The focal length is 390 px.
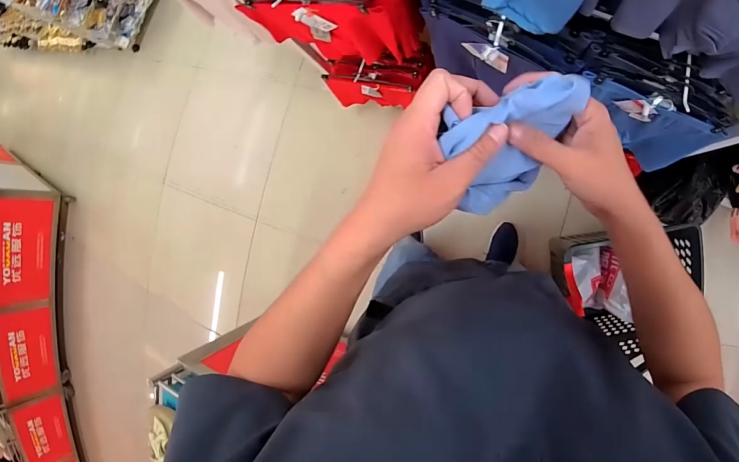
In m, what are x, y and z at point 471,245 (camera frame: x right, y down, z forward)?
(0.367, 0.054, 1.364)

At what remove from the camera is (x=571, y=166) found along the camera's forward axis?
26.4 cm

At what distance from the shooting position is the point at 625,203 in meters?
0.257

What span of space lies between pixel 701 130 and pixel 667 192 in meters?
0.674

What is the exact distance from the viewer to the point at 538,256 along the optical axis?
4.390 feet

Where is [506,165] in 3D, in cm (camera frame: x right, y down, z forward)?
(11.5, -5.4, 30.6)

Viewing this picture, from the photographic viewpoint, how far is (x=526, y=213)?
1.319 metres

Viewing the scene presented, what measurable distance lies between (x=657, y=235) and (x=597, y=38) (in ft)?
1.402

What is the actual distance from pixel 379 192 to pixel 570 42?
51.3 cm

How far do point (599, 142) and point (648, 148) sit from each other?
25.50 inches

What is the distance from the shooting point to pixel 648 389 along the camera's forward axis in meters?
0.249

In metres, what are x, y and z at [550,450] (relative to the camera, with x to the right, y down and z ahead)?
(0.104, 0.139, 0.190)

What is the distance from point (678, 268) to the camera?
25.7cm

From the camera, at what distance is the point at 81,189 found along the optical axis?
190.6 centimetres

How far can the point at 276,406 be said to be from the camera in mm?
320

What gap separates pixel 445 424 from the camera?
22.3 centimetres

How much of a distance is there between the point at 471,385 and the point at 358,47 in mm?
731
